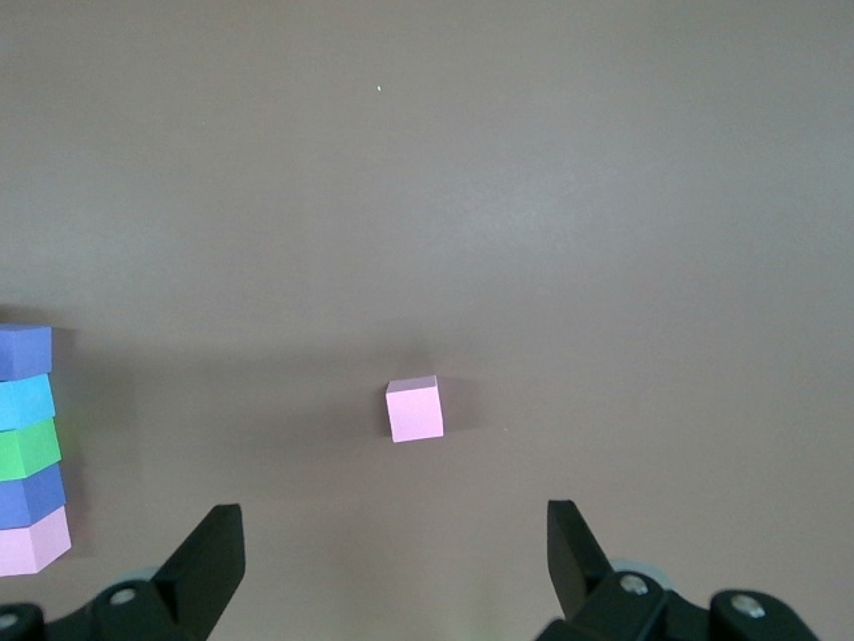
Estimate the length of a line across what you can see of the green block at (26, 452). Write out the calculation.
Actual size ≈ 5.7 cm
Edges: (21, 429), (32, 473)
Apparent size = √((32 - 21)² + (473 - 429)²) = 45 px
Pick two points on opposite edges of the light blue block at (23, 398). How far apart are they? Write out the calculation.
Actual size ≈ 5.5 cm
Edges: (20, 381), (28, 425)
Apparent size = √((28 - 20)² + (425 - 381)²) = 45 px
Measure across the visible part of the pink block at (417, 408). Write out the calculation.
Actual size ≈ 5.9 cm
Edges: (389, 412), (439, 405)
Apparent size = √((439 - 389)² + (412 - 405)²) = 50 px
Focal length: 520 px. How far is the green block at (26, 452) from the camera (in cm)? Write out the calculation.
Depth = focal length · actual size / apparent size = 520 · 5.7 / 45 = 65.9 cm
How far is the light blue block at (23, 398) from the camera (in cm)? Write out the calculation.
Depth = focal length · actual size / apparent size = 520 · 5.5 / 45 = 63.6 cm
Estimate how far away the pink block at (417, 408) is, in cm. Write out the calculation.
Depth = focal length · actual size / apparent size = 520 · 5.9 / 50 = 61.4 cm
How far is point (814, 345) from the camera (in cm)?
64.1
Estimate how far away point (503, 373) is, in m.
0.65
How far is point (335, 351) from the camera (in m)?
0.66
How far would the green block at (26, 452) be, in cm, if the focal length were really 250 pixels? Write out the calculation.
Depth = focal length · actual size / apparent size = 250 · 5.7 / 45 = 31.7 cm
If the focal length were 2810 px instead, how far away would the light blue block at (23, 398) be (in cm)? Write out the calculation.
Depth = focal length · actual size / apparent size = 2810 · 5.5 / 45 = 343.4 cm
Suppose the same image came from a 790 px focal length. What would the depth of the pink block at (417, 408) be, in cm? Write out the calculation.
Depth = focal length · actual size / apparent size = 790 · 5.9 / 50 = 93.2 cm
